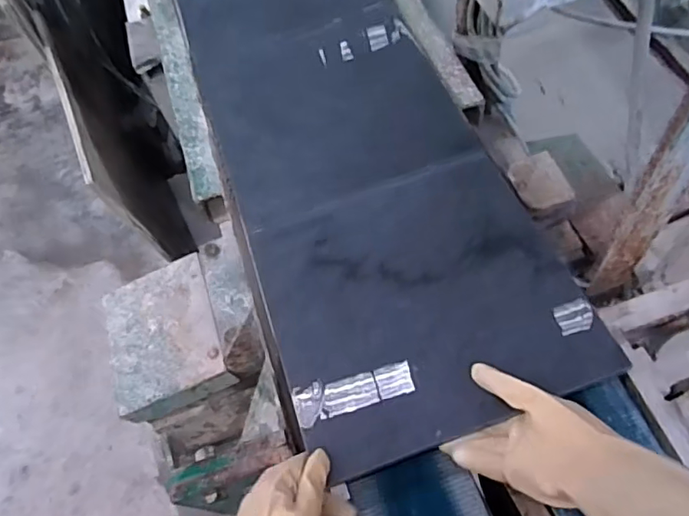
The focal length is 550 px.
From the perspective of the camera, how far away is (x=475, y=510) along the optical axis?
1.638ft

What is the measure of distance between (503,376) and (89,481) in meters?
1.198

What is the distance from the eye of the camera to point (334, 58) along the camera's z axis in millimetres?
768

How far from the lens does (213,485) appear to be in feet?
1.924

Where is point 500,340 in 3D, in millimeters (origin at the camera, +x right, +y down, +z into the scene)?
(148, 78, 521)

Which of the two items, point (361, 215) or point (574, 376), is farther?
point (361, 215)

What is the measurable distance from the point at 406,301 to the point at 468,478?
0.176 meters

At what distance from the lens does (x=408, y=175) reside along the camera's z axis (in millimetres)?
649

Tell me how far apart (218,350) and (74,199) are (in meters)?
0.982

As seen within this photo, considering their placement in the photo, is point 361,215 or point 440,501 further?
point 361,215

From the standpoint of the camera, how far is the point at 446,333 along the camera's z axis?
53.7 centimetres

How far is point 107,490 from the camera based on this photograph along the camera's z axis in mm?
1325

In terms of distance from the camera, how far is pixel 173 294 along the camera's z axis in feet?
3.563

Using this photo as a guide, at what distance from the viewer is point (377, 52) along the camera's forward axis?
757mm

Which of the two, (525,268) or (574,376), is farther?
(525,268)

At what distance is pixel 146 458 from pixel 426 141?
44.54 inches

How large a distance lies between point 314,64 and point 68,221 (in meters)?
1.213

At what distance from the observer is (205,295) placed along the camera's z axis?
1065 millimetres

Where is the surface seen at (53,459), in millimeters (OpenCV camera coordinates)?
(-708, 491, 1354)

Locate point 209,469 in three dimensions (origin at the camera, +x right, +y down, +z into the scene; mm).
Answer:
(-143, 225, 588)

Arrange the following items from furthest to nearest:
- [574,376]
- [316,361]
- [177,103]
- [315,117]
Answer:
[177,103] → [315,117] → [316,361] → [574,376]

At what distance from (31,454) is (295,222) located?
3.711 ft

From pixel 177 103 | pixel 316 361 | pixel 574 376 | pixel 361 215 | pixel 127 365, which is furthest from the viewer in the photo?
pixel 127 365
